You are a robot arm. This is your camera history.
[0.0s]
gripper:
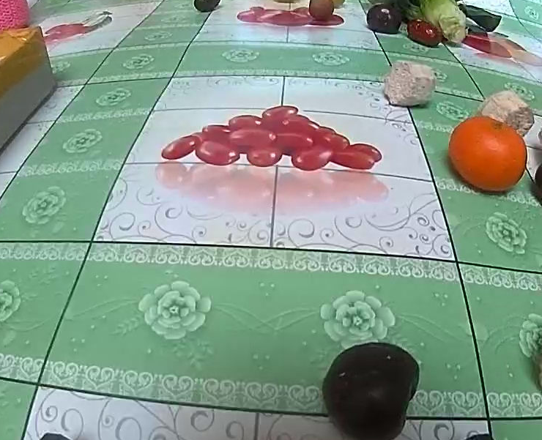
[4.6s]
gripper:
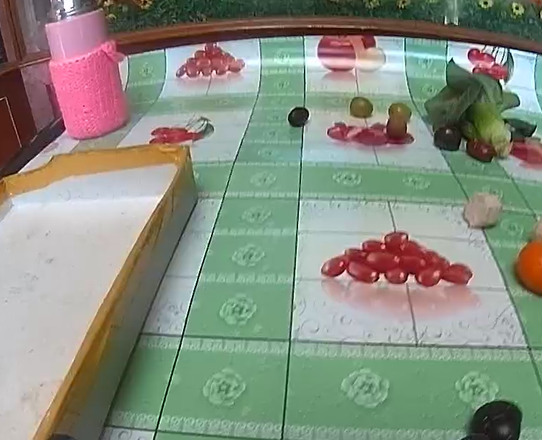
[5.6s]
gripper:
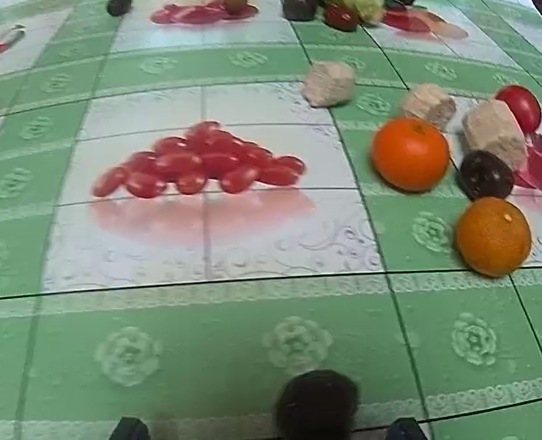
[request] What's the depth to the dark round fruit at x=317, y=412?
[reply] Around 11.1 cm.
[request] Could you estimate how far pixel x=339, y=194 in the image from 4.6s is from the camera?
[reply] The camera is 34.5 cm from pixel x=339, y=194 in the image from 4.6s.
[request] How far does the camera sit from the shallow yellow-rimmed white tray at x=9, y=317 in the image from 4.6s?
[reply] The shallow yellow-rimmed white tray at x=9, y=317 in the image from 4.6s sits about 24.6 cm away.
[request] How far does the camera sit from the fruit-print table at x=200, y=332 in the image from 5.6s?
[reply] Estimated at 14.6 cm.
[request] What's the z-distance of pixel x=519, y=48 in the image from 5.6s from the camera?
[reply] That's 36.3 cm.
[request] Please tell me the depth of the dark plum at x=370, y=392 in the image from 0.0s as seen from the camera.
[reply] Roughly 9.8 cm from the viewpoint.
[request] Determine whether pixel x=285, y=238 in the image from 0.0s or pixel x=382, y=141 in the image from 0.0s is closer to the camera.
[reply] That's pixel x=285, y=238 in the image from 0.0s.
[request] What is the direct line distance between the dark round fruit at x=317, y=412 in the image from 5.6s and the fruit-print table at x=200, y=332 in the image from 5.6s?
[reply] About 5.3 cm, straight-line.
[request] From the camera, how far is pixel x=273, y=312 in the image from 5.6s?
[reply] It's 15.3 cm away.
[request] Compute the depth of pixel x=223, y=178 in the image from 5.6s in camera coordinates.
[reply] 19.8 cm from the camera.
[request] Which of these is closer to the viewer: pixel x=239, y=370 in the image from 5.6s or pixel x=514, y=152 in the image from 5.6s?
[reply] Pixel x=239, y=370 in the image from 5.6s.
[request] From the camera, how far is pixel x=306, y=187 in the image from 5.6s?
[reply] About 19.7 cm from the camera.
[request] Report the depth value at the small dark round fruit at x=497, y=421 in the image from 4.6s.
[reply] It's roughly 15.8 cm from the lens.
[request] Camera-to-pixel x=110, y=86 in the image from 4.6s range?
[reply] That's 46.5 cm.
